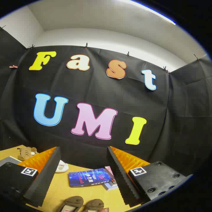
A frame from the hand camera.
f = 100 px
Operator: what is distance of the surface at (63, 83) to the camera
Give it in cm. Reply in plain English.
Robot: In this image, the depth of the surface at (63, 83) is roughly 84.5 centimetres.
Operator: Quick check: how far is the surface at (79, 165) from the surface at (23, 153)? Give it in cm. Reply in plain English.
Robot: As the crow flies, the surface at (79, 165) to the surface at (23, 153) is 54.8 centimetres.
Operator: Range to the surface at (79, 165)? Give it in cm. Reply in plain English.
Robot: The surface at (79, 165) lies at roughly 75.6 centimetres from the camera.
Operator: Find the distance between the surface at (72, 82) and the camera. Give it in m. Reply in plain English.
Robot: The estimated depth of the surface at (72, 82) from the camera is 0.857 metres.
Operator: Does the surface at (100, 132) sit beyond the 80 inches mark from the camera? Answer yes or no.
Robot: no
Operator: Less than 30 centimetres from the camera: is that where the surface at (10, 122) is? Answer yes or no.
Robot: no
